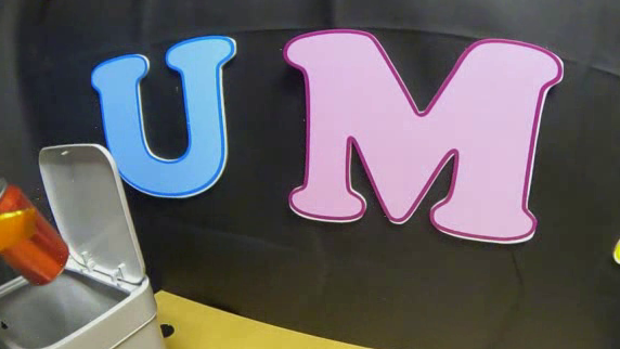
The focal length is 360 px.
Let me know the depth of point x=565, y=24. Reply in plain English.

Roughly 31.3 centimeters.

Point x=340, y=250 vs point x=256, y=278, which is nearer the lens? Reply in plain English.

It looks like point x=340, y=250 is nearer.

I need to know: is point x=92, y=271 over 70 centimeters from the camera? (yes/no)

no

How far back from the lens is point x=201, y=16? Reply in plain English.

It's roughly 49.4 centimeters from the lens.

